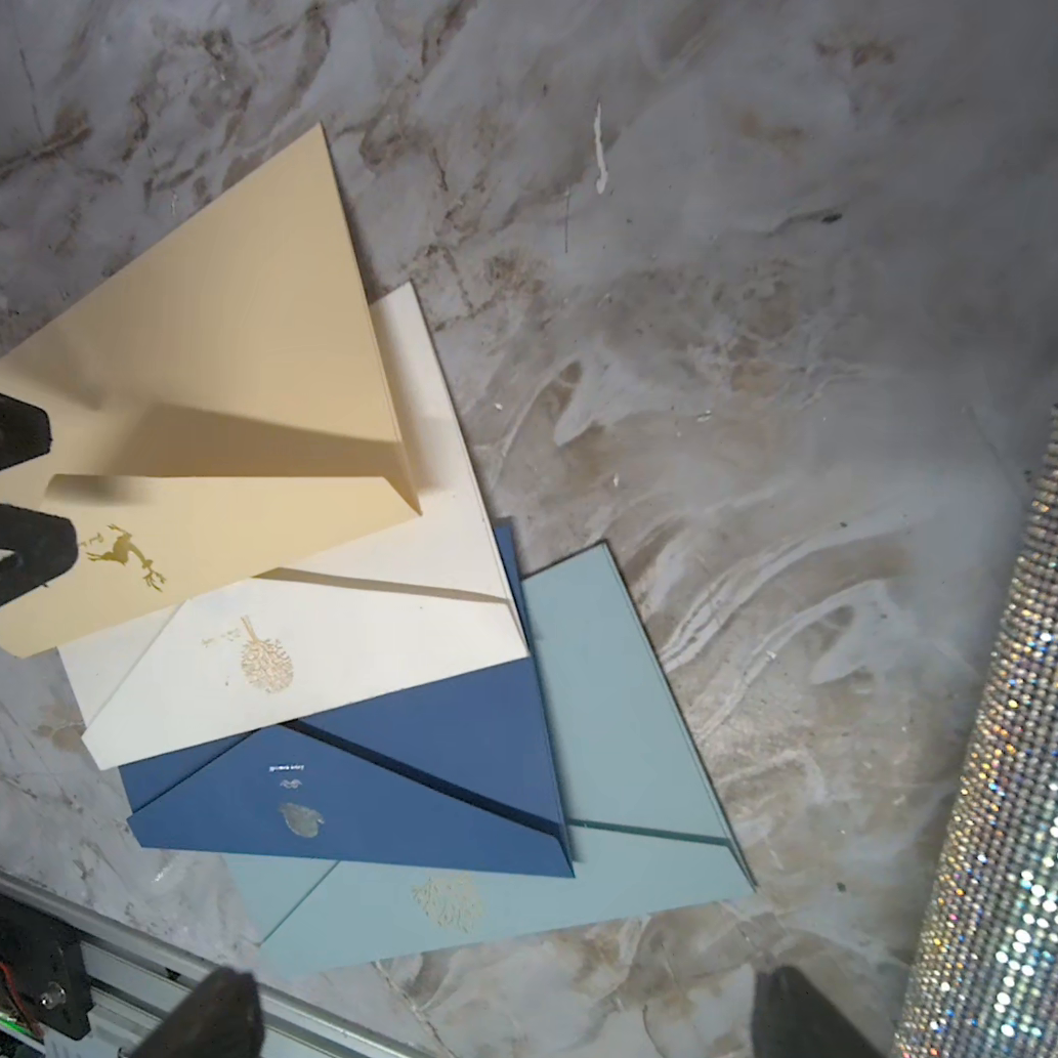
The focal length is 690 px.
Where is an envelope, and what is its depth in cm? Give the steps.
Location: (226, 458)
Endpoints: (119, 272), (225, 584)
Apparent size = sqrt((225 - 119)^2 + (584 - 272)^2) = 330 px
Physical size: about 11.0 cm
Depth = focal length * physical size / apparent size = 690 * 11.0 / 330 = 23.0 cm
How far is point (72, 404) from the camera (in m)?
0.270
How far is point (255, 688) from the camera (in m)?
0.263
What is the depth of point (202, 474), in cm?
25.1
